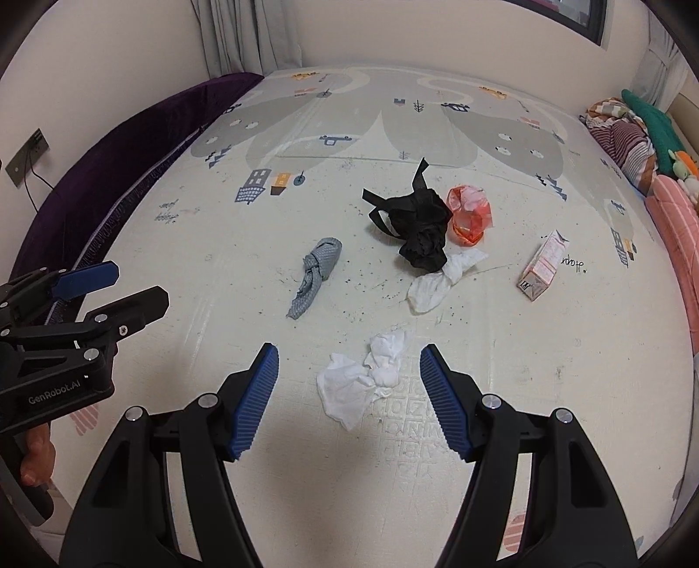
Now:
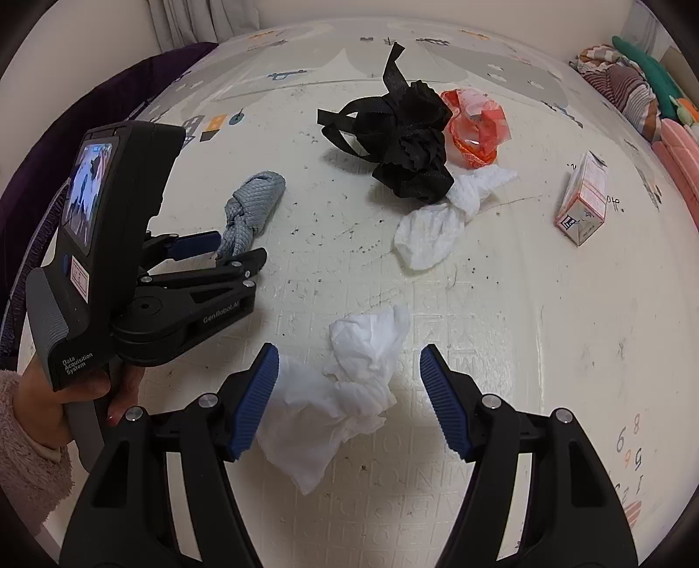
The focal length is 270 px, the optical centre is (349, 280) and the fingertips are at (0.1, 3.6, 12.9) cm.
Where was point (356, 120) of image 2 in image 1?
[391, 211]
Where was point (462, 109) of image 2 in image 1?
[462, 204]
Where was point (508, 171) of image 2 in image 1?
[483, 253]
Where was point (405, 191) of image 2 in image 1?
[417, 264]
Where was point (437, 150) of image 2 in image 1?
[439, 240]
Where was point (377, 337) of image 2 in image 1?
[395, 346]
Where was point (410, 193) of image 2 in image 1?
[420, 266]
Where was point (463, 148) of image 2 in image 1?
[458, 233]
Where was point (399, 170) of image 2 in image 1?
[415, 253]
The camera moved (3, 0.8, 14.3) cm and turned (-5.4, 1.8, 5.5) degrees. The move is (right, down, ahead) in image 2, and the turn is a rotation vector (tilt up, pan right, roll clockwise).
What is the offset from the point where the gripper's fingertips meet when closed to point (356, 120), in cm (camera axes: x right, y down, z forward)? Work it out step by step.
Same point in image 1: (391, 211)
Lens distortion: too large to triangulate
Estimated depth ≈ 21.3 cm
Right of the camera ≈ 0.6 cm
Down from the camera ≈ -14.4 cm
From the fingertips = (right, down, depth) - fingertips = (0.6, -14.4, 21.3) - (0.1, 3.6, 12.9) = (0.5, -18.0, 8.4) cm
Between the fingers? no
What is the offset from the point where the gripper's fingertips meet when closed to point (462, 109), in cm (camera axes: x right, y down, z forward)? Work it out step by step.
Same point in image 1: (462, 204)
Lens distortion: too large to triangulate
Estimated depth ≈ 20.4 cm
Right of the camera ≈ 10.9 cm
Down from the camera ≈ -16.3 cm
From the fingertips = (right, down, depth) - fingertips = (10.9, -16.3, 20.4) - (0.1, 3.6, 12.9) = (10.8, -19.9, 7.5) cm
Between the fingers? no
